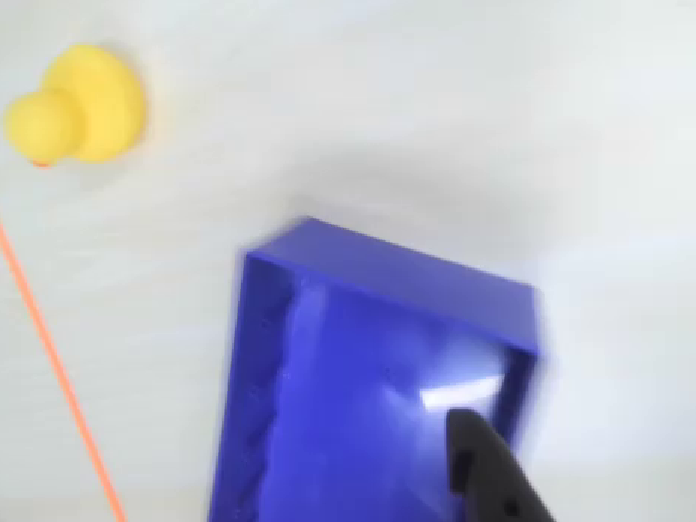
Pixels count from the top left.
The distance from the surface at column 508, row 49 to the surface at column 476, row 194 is 6 centimetres.
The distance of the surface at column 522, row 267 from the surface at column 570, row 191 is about 4 centimetres.
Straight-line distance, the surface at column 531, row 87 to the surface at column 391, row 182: 7 centimetres.
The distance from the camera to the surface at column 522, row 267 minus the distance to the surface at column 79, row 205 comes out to -8 centimetres.
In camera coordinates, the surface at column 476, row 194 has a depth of 23 centimetres.
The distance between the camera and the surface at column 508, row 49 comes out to 23 centimetres.
